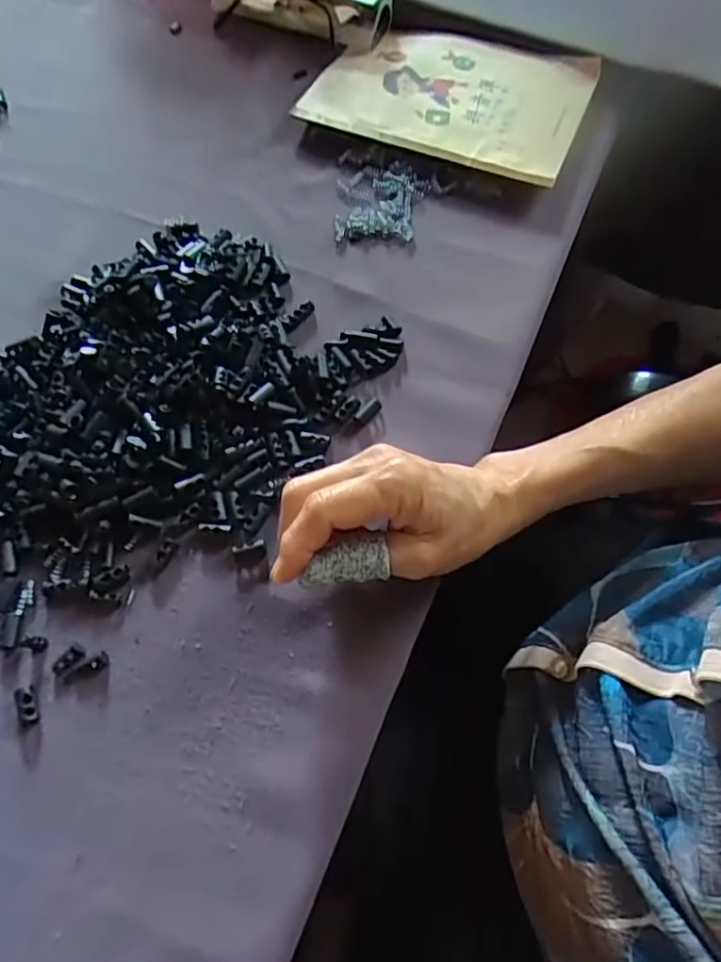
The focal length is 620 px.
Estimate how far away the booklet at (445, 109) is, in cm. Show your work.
Edges: (329, 64), (579, 127)
Physical span ≈ 20.0 cm
Apparent span = √((579 - 329)² + (127 - 64)²) = 258 px
Distance = focal length · physical span / apparent span = 620 · 20.0 / 258 = 48.1 cm
